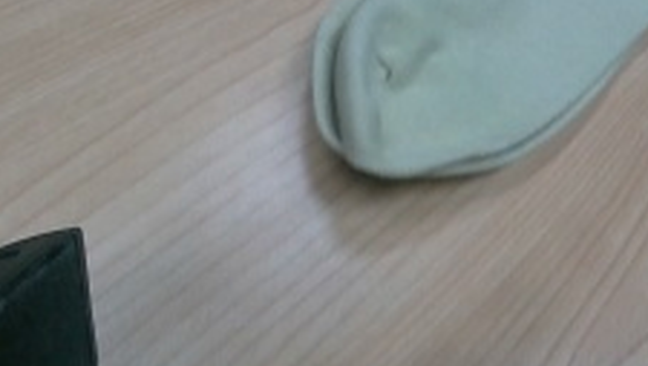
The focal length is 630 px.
<question>How far is the surface at (326, 275) to the surface at (499, 50)? Tell me briefly.</question>
<answer>Somewhere around 0.095 m.</answer>
<question>If I'm looking through this camera, how far away is the surface at (571, 168)? Tell me briefly.</question>
<answer>About 0.178 m from the camera.</answer>
<question>Tell me how far into the scene the surface at (499, 50) sits, measured from the camera. Tell me briefly.</question>
<answer>Approximately 0.197 m.</answer>
<question>How far is the surface at (447, 266) to the surface at (571, 168)? Tell me briefly.</question>
<answer>The distance is about 0.052 m.</answer>
<question>Along the viewing direction, how far away is the surface at (326, 275)? Tell me briefly.</question>
<answer>About 0.150 m.</answer>
<question>What's the distance from my viewpoint to the surface at (292, 119)? Tell me briefly.</question>
<answer>0.175 m.</answer>
